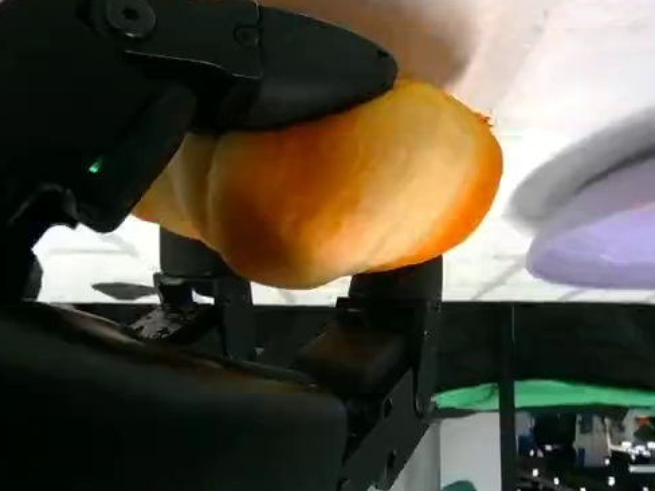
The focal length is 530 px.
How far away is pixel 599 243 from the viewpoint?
0.273 m

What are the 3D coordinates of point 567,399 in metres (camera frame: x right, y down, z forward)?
(0.416, 0.267, 0.883)

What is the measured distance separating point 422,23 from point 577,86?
5.5cm

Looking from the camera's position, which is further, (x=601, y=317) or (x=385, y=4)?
(x=601, y=317)

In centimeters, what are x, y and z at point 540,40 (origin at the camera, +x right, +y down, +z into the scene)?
(5.3, -5.2, 13.1)

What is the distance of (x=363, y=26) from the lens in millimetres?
129

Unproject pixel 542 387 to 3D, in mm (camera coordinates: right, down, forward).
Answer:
(351, 231, 832)

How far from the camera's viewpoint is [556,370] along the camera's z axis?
2.633 feet

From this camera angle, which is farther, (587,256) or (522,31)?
(587,256)

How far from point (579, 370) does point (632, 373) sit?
0.080m

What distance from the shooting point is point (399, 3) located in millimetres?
121

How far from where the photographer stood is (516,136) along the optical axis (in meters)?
0.182

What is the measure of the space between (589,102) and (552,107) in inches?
0.43

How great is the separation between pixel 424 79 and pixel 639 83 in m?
0.062

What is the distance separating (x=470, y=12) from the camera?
0.403ft

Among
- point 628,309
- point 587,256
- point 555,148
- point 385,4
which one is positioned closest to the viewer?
point 385,4

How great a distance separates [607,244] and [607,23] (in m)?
0.182

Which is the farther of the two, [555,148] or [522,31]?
[555,148]

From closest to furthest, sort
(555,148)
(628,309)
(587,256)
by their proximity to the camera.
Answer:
(555,148) < (587,256) < (628,309)

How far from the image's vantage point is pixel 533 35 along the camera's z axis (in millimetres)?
130

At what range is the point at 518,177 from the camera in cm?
21.8

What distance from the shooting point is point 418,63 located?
0.143 m

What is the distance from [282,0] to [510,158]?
0.377 feet
